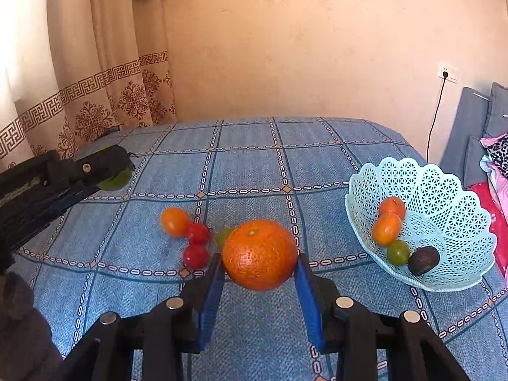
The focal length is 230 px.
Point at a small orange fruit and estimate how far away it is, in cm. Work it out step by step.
Position in the image: (173, 221)
Edges: (168, 235), (181, 208)
Size in the image = sqrt((181 - 168)^2 + (235 - 208)^2) = 30 px
Real size ≈ 3.6 cm
Distance = focal length * real size / size in the image = 230 * 3.6 / 30 = 27.6 cm
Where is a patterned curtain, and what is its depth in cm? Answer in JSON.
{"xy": [111, 101], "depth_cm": 56.3}
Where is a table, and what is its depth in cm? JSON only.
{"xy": [260, 153], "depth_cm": 40.7}
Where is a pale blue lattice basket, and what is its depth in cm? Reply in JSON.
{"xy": [445, 197], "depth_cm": 25.7}
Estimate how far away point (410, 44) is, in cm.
76.7
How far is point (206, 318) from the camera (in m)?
0.074
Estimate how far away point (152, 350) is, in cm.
5.1
